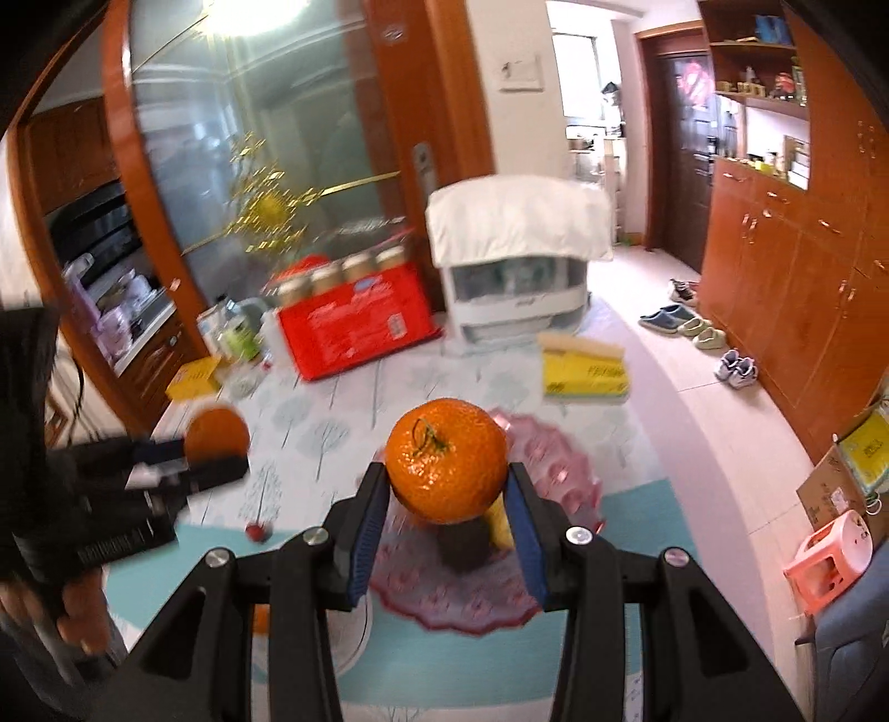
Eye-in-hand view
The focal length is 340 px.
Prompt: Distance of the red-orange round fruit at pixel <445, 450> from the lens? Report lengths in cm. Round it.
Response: 10 centimeters

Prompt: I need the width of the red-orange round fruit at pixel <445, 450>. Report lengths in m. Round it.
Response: 0.04 meters

